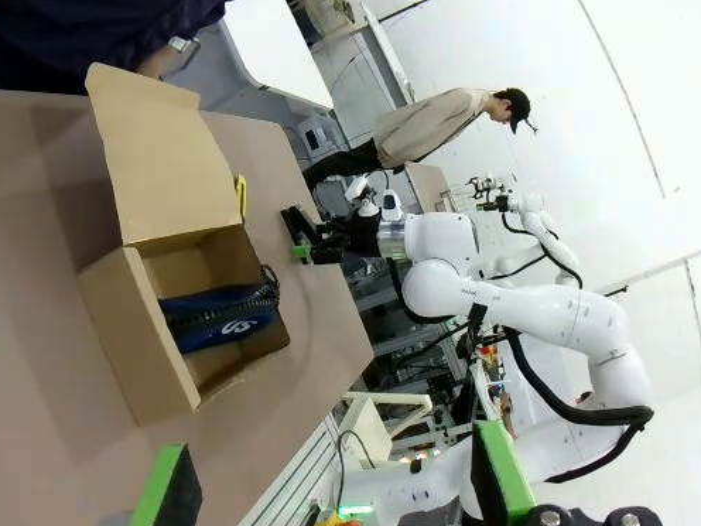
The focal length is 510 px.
Prompt: Where along the depth axis is point [687, 217], counting from the camera? In m, please.
Response: Roughly 3.60 meters from the viewpoint.

Prompt: What distance is there between point [488, 358] and point [386, 386]? In m, please.
Response: That's roughly 0.61 meters.

Prompt: Give the depth of point [554, 116] relative to the camera. In m, please.
Response: Its depth is about 3.86 meters.

Prompt: Estimate the camera's range to point [621, 98]. In m, please.
Response: I'd say 3.62 meters.

